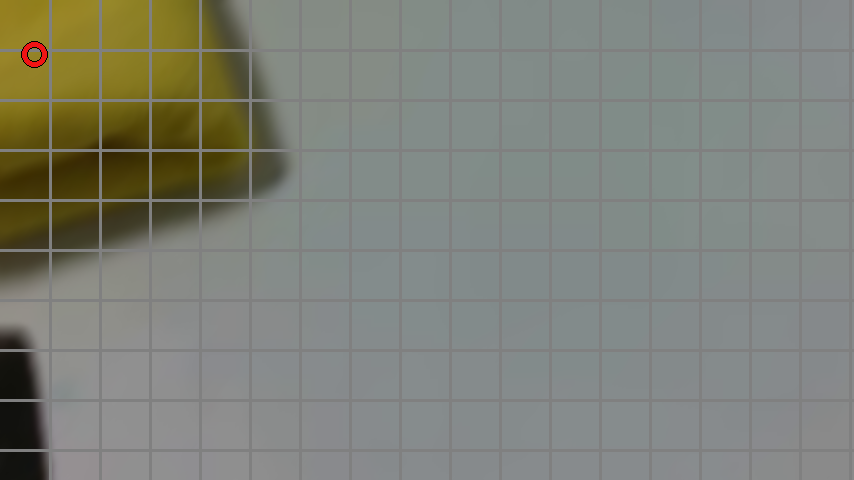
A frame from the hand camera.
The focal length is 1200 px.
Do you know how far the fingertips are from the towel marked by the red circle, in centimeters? ~35.3 cm.
